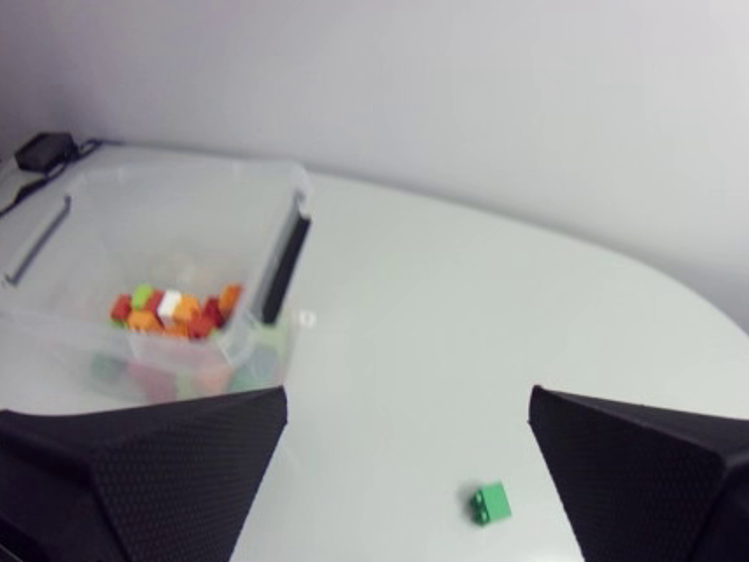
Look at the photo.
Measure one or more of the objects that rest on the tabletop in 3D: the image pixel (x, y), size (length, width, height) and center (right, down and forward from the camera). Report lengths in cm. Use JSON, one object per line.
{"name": "green cube", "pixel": [489, 503], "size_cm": [2.9, 2.4, 3.3], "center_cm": [9.0, 18.5, 27.9]}

